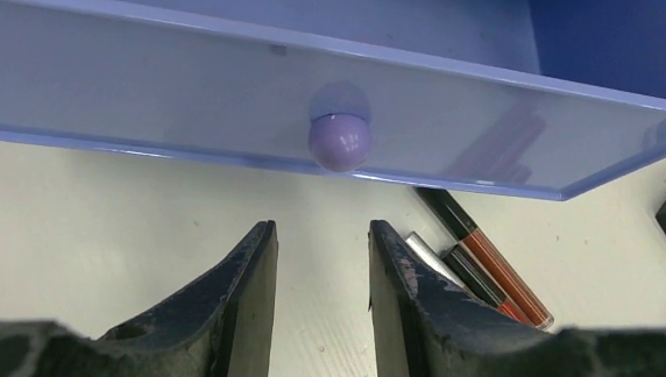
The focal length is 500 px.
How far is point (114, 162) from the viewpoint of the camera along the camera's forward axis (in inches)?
9.69

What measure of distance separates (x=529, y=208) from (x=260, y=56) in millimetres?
242

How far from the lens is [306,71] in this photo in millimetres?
120

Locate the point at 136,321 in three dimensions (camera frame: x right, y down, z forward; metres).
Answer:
(-0.031, 0.021, 0.079)

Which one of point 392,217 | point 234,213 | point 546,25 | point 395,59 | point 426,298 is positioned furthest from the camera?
point 392,217

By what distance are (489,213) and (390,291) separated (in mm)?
218

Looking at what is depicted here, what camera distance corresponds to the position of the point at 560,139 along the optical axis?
152mm

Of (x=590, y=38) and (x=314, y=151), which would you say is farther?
(x=590, y=38)

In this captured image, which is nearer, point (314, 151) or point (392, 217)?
point (314, 151)

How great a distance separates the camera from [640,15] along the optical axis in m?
0.17

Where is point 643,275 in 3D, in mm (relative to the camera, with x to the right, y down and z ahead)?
(196, 55, 319)

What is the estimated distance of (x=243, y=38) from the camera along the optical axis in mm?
109

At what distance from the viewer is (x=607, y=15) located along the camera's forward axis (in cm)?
18.8

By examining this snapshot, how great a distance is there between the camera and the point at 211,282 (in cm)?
9.7

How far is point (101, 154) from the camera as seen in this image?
0.25m

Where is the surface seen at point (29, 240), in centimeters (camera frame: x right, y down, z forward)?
(-13.6, 2.3, 22.4)

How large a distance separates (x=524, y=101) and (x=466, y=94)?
0.66 inches

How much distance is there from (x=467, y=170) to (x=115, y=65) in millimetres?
116

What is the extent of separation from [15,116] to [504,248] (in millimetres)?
252

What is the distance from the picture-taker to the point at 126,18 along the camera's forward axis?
0.10 m

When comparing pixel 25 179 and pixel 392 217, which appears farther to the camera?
pixel 392 217

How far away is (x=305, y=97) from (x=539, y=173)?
3.72 inches

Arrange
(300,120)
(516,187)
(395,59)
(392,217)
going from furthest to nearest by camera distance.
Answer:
(392,217), (516,187), (300,120), (395,59)
